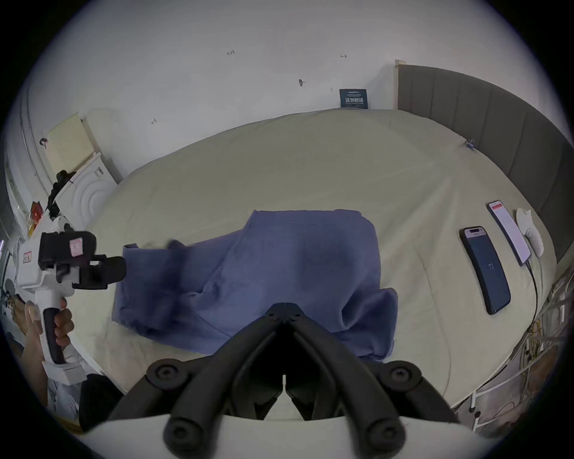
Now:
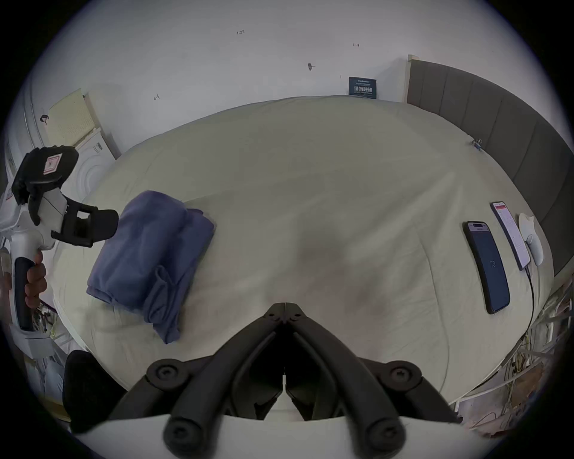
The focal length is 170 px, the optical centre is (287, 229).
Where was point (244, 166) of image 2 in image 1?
[246, 193]
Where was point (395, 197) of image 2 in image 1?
[392, 213]
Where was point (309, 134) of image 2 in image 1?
[306, 155]
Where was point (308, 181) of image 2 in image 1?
[308, 205]
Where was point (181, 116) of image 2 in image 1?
[179, 138]
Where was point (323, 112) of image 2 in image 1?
[317, 130]
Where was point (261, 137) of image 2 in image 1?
[260, 160]
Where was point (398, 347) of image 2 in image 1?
[399, 356]
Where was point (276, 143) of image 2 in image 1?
[275, 167]
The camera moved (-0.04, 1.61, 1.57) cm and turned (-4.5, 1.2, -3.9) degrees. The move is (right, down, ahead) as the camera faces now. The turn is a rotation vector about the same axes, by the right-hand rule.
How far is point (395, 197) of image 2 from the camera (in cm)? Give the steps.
Match in image 1: (392, 213)
Lens distortion: too large to triangulate
Depth by eye ≈ 21.4 cm
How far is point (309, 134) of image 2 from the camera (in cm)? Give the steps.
Match in image 1: (306, 155)
Lens distortion: too large to triangulate
Depth by eye ≈ 36.2 cm
